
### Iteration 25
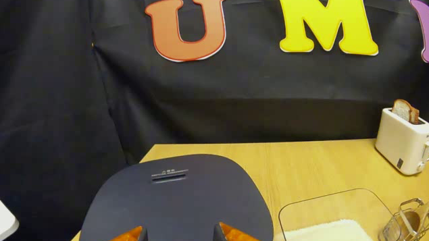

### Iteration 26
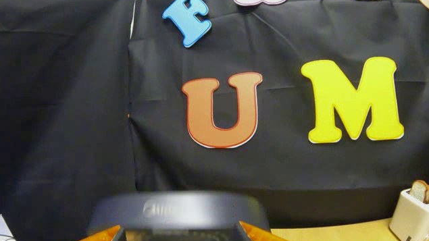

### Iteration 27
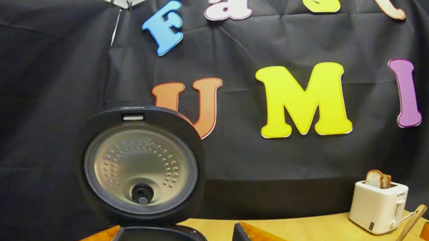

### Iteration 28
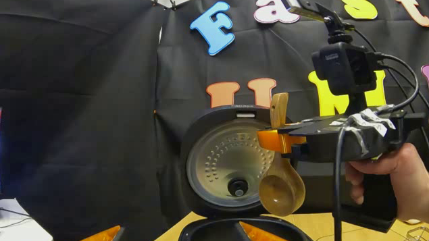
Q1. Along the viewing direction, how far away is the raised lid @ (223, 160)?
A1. About 38.1 cm from the camera.

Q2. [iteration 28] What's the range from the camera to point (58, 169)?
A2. Around 65.5 cm.

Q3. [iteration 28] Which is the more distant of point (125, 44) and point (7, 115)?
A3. Point (125, 44) is further away.

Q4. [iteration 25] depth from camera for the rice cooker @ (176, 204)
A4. I'd say 19.8 cm.

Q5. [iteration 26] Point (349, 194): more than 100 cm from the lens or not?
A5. no

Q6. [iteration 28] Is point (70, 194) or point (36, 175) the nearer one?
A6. The closer one is point (36, 175).

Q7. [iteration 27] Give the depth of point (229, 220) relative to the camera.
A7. I'd say 71.9 cm.

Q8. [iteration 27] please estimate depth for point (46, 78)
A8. Its depth is about 70.9 cm.

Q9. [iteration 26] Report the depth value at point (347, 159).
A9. I'd estimate 56.4 cm.

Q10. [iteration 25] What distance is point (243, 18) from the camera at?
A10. Maybe 61.1 cm.

